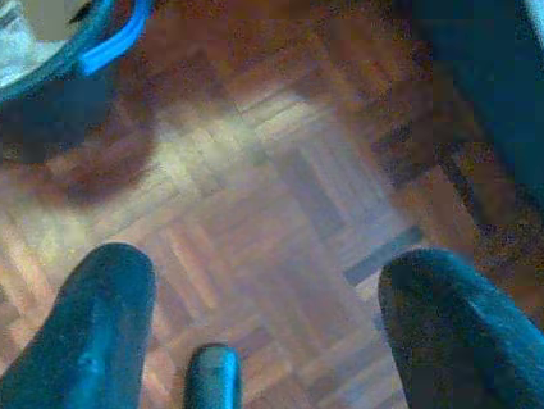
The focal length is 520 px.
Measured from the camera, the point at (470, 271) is 87 mm away.
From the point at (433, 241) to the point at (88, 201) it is 459 mm.
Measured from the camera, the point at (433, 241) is 707 mm away.
